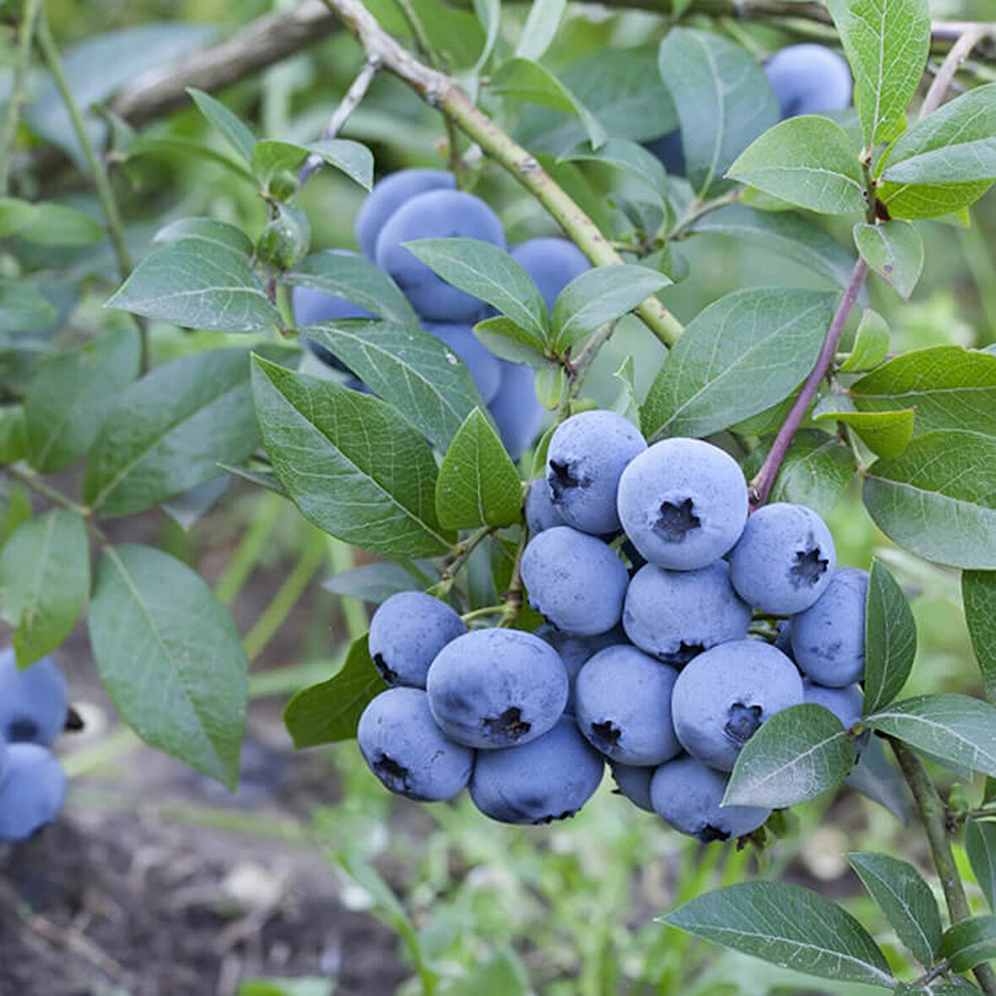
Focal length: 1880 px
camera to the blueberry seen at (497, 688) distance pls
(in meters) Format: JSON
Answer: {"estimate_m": 0.205}
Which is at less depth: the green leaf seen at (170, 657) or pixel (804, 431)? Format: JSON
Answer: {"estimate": "pixel (804, 431)"}
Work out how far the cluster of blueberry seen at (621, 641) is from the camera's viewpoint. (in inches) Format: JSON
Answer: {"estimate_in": 8.5}
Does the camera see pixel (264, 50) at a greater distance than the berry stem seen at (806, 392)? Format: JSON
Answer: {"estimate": true}
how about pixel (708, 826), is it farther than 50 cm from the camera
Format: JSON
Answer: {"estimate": false}
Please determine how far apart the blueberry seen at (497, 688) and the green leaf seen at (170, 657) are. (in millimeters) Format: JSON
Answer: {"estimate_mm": 92}
